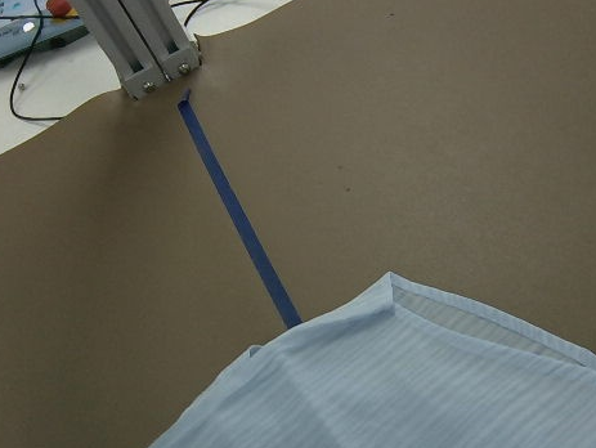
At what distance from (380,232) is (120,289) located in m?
0.18

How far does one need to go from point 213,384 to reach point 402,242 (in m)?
0.14

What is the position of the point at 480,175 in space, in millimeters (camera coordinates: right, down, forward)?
(118, -31, 379)

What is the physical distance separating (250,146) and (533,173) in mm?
203

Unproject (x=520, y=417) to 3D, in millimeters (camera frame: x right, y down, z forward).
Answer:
(110, 96, 287)

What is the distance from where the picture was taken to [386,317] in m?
0.34

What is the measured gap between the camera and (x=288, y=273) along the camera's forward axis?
37.8 cm

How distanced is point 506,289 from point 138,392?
0.739ft

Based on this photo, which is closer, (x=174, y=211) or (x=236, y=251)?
(x=236, y=251)

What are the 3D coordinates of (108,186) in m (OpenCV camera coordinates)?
(-0.145, -0.029, 0.467)

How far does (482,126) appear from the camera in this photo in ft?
1.31

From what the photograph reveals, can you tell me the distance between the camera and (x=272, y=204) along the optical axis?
1.357 feet

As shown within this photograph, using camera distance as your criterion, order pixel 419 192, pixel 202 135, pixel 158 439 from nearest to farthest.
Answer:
1. pixel 158 439
2. pixel 419 192
3. pixel 202 135

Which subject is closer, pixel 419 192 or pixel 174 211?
pixel 419 192

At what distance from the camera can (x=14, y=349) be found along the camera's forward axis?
0.41m

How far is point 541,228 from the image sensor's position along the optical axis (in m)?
0.35

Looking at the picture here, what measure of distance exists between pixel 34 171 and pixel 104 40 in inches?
4.91

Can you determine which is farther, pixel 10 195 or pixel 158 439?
pixel 10 195

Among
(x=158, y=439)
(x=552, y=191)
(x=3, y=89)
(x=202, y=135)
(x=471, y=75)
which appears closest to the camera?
(x=158, y=439)

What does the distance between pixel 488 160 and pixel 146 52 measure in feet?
0.91

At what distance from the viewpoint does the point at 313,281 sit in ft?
1.21

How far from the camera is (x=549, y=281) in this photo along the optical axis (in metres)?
0.33

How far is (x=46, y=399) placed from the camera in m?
0.38
